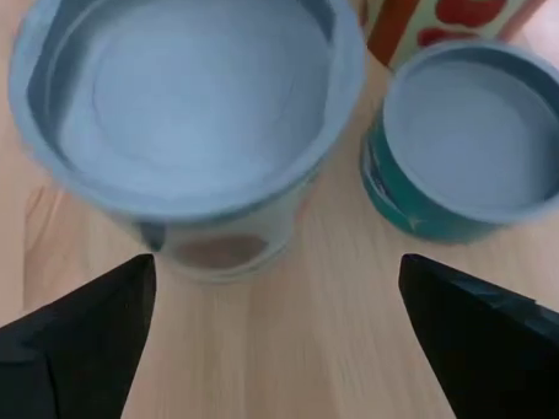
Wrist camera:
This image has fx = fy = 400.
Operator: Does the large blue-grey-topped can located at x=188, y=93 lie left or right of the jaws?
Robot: left
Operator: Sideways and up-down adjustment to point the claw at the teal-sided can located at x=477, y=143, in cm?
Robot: right 6.4; up 2.9
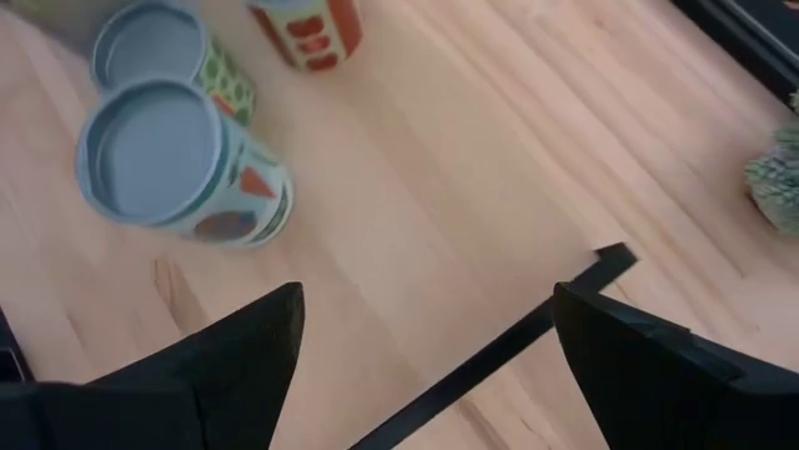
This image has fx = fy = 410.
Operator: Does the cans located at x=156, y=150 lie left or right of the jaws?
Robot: left
